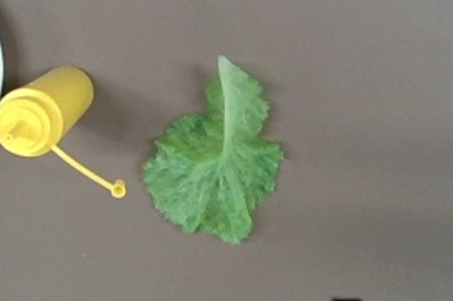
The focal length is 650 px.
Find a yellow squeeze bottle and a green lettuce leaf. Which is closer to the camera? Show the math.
Yellow squeeze bottle: pixel (39, 110), depth ≈ 42.5 cm
Green lettuce leaf: pixel (212, 168), depth ≈ 56.2 cm
Depths: 42.5 < 56.2
Closer to the camera: yellow squeeze bottle
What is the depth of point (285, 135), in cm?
57.7
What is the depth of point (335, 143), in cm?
57.7
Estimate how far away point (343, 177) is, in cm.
58.1
